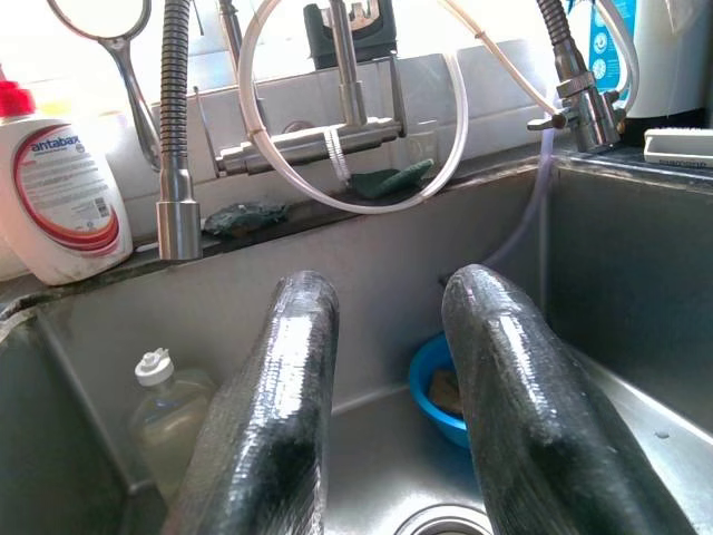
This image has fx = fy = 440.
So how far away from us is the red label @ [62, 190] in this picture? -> 35 cm
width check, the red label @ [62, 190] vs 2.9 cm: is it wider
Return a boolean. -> True
